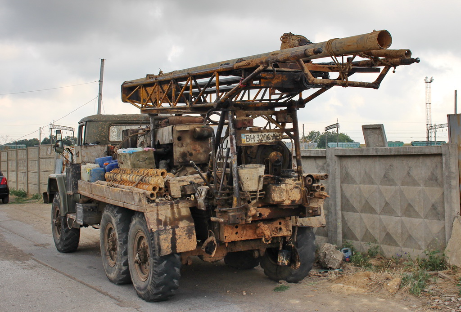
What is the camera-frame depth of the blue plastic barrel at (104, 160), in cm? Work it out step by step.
Opposite edges: (94, 162), (113, 159)
True span across the line of sight ≈ 31.6 cm
Span in the image = sqrt((113 - 94)^2 + (162 - 159)^2) = 19 px
Focal length ≈ 460 px
Distance = focal length * true span / span in the image = 460 * 31.6 / 19 = 765.1 cm
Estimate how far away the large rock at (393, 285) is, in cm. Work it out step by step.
Opposite edges: (383, 284), (400, 284)
True span across the line of sight ≈ 21.3 cm
Span in the image = 400 - 383 = 17 px
Distance = focal length * true span / span in the image = 460 * 21.3 / 17 = 576.4 cm
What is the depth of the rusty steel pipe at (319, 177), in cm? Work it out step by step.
Opposite edges: (307, 174), (328, 176)
True span across the line of sight ≈ 27.2 cm
Span in the image = sqrt((328 - 307)^2 + (176 - 174)^2) = 21 px
Distance = focal length * true span / span in the image = 460 * 27.2 / 21 = 595.8 cm
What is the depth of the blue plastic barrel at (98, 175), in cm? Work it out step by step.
Opposite edges: (89, 173), (105, 173)
True span across the line of sight ≈ 25.0 cm
Span in the image = 105 - 89 = 16 px
Distance = focal length * true span / span in the image = 460 * 25.0 / 16 = 718.8 cm
